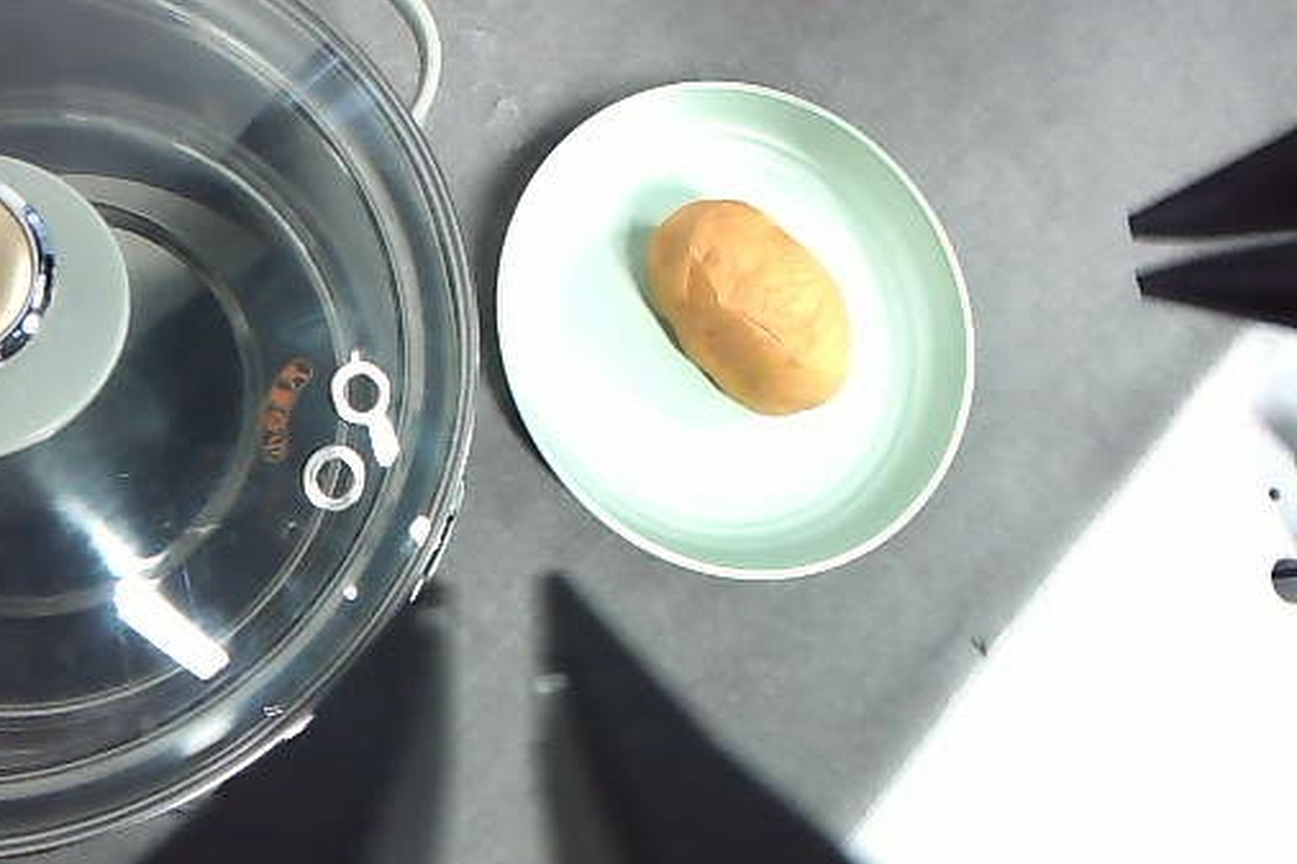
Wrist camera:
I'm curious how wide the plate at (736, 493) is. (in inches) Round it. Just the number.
8

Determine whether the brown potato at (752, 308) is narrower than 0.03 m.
No.

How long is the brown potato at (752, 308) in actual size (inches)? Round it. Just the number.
4

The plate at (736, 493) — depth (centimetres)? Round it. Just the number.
48

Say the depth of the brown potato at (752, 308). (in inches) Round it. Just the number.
17

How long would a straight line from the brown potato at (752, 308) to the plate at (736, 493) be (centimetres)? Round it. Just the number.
8

